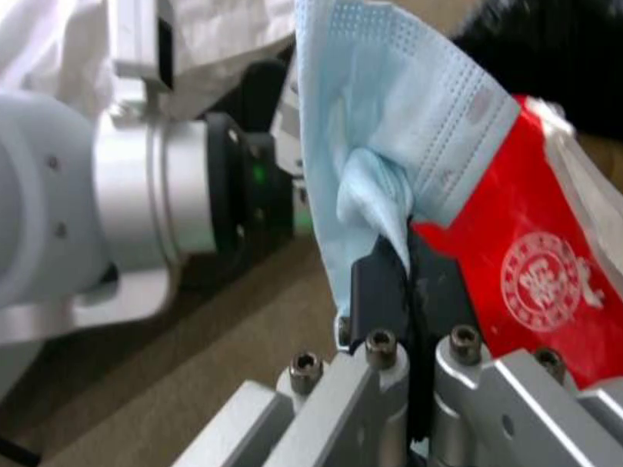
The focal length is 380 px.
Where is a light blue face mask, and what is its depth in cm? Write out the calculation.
Location: (406, 123)
Edge pixels: (302, 152), (501, 143)
Size in the image = √((501 - 302)² + (152 - 143)²) = 199 px
Actual size ≈ 6.4 cm
Distance from the camera = focal length · actual size / size in the image = 380 · 6.4 / 199 = 12.2 cm
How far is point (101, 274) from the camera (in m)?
0.224
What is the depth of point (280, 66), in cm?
58.3
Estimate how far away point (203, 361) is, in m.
0.870
